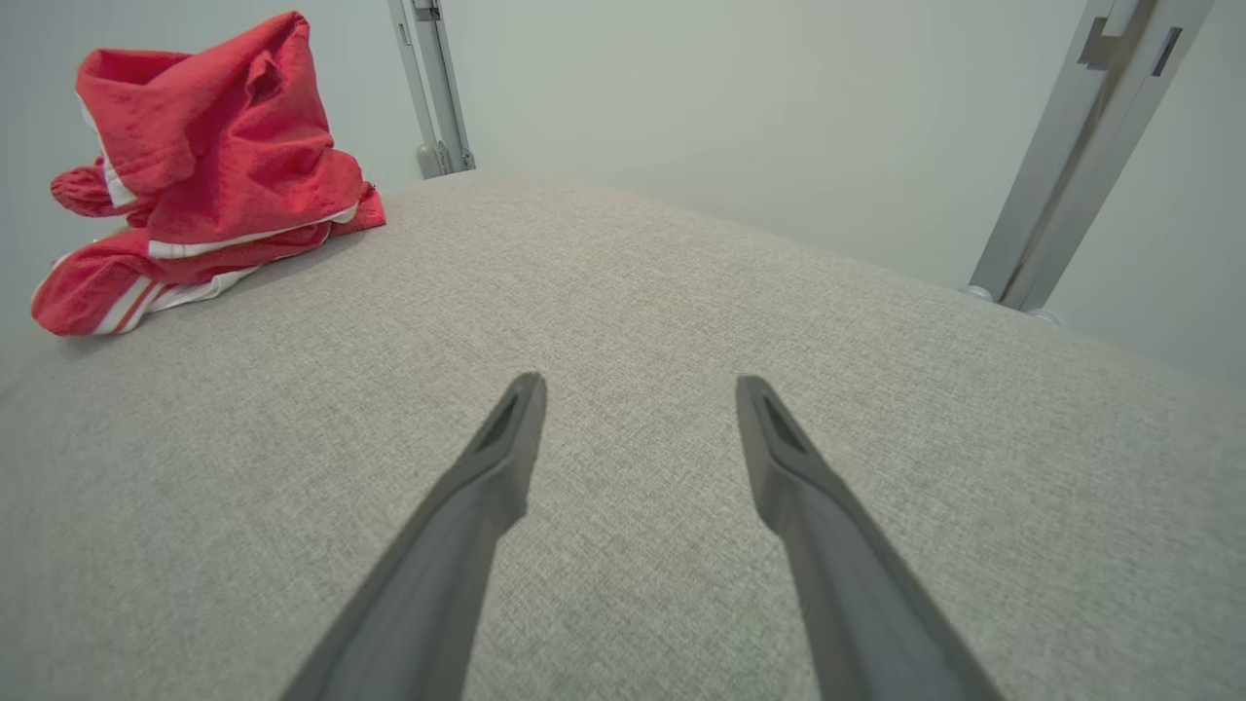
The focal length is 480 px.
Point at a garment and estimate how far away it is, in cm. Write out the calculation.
Pixel: (203, 166)
Endpoints: (124, 51), (220, 293)
Size in the image = √((220 − 124)² + (293 − 51)²) = 260 px
Real size ≈ 16.0 cm
Distance from the camera = focal length × real size ÷ size in the image = 480 × 16.0 ÷ 260 = 29.5 cm
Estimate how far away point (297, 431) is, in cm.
20.7
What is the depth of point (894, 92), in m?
0.495
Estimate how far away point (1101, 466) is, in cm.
17.4
